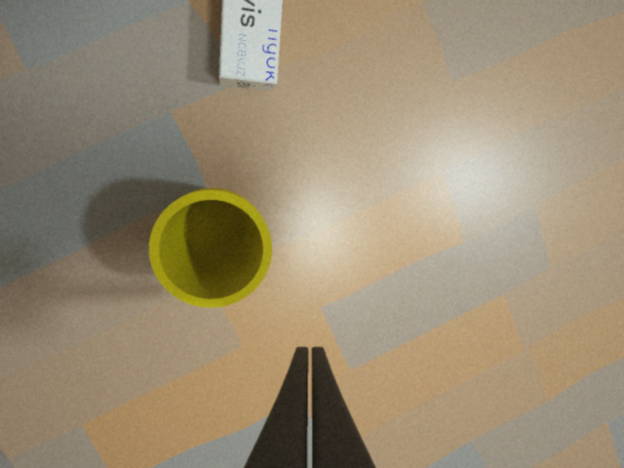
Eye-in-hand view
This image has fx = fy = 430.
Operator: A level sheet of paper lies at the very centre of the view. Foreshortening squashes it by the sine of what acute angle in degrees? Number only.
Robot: 75
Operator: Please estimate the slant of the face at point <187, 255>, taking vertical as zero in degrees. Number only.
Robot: 10
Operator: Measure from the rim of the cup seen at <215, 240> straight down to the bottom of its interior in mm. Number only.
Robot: 52
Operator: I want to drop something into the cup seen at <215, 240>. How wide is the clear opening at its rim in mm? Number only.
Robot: 41
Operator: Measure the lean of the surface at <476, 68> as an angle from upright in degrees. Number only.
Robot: 90
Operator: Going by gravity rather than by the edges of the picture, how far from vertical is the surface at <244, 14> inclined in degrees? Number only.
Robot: 90
